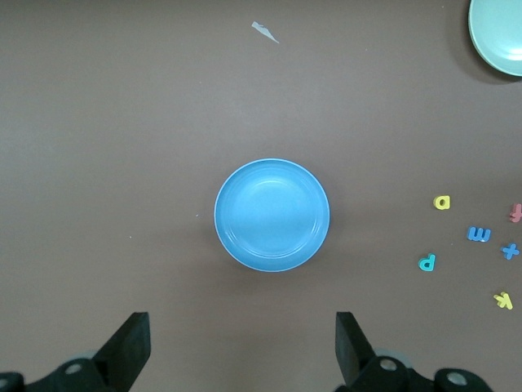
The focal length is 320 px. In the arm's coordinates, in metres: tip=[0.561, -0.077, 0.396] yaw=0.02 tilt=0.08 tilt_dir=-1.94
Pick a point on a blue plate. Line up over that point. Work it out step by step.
Blue plate: pixel (272, 210)
Going straight down, the gripper lands at: (264, 198)
Error right in the image ≈ 0.015 m
Error up in the image ≈ -0.020 m
Image right, in the arm's axes = (cos(yaw), sin(yaw)) = (cos(0.02), sin(0.02)) = (1.000, 0.020)
Image up, in the arm's axes = (-sin(yaw), cos(yaw)) = (-0.020, 1.000)
Move = error right * image right + error up * image up = 0.015 * (1.000, 0.020) + (-0.020) * (-0.020, 1.000) = (0.015, -0.020) m
New position = tip + move = (0.561, -0.077) + (0.015, -0.020) = (0.576, -0.097) m
Length of the move = sqrt(0.015^2 + (-0.020)^2) = 0.025 m
Already lined up (within 0.02 m)? 0.025 >= 0.02, so no
